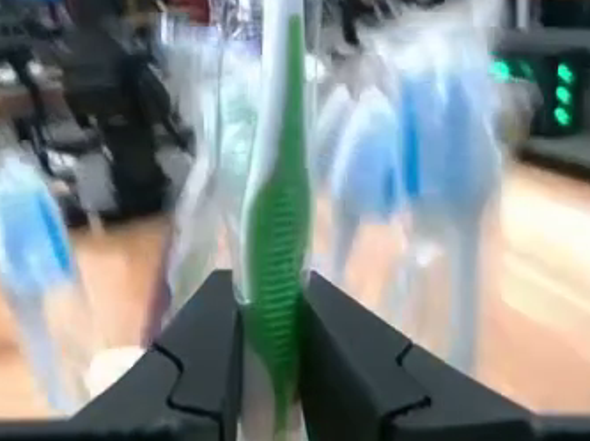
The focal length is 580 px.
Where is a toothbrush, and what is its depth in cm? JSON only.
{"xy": [279, 193], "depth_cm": 9.2}
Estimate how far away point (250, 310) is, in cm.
9.0
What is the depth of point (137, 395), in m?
0.062
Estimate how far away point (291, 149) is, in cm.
9.1
